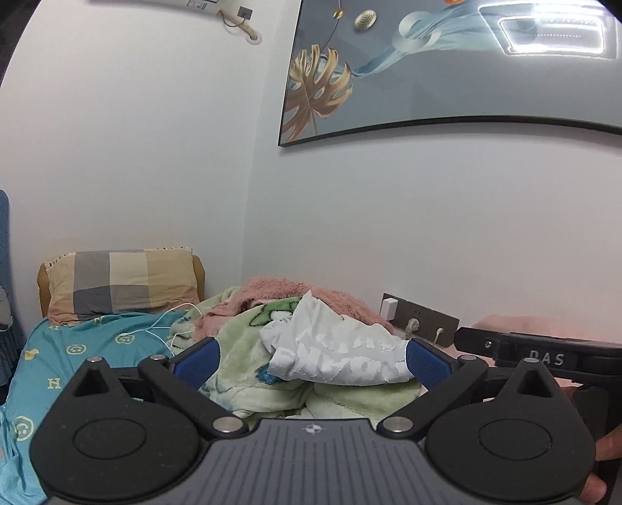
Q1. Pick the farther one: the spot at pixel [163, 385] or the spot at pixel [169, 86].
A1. spot at pixel [169, 86]

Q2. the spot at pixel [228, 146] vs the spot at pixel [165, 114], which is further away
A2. spot at pixel [228, 146]

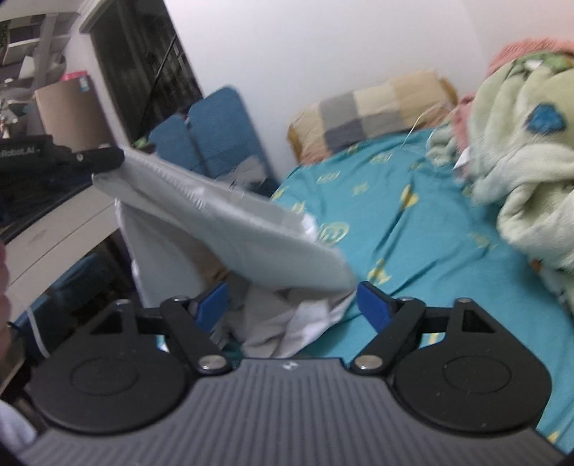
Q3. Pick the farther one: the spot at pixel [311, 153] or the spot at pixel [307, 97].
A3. spot at pixel [307, 97]

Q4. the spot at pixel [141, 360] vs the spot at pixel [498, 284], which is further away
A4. spot at pixel [498, 284]

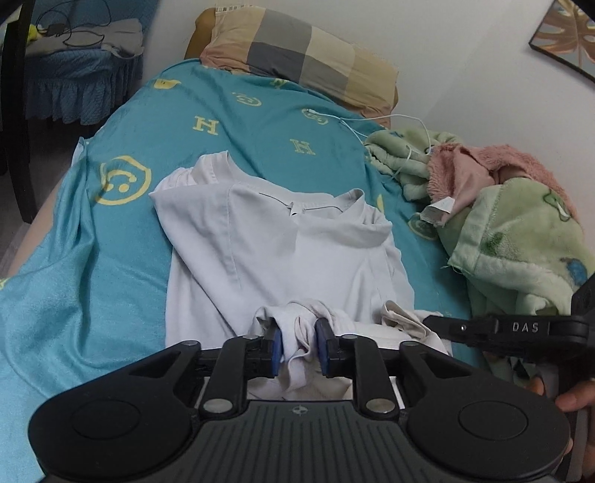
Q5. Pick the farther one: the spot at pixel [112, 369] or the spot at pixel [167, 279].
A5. spot at pixel [167, 279]

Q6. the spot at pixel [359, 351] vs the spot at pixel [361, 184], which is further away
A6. spot at pixel [361, 184]

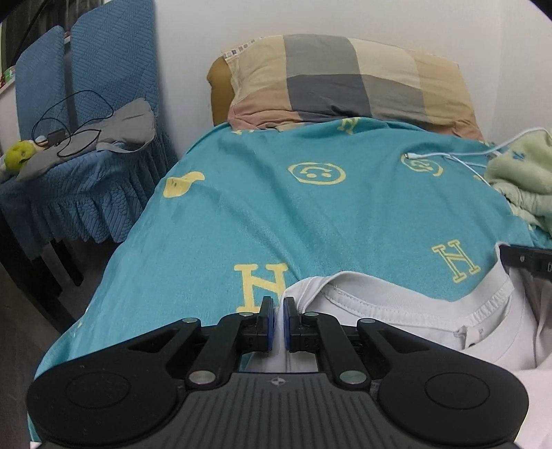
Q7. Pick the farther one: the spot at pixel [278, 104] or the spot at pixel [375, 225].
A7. spot at pixel [278, 104]

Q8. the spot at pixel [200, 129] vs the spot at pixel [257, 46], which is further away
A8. spot at pixel [200, 129]

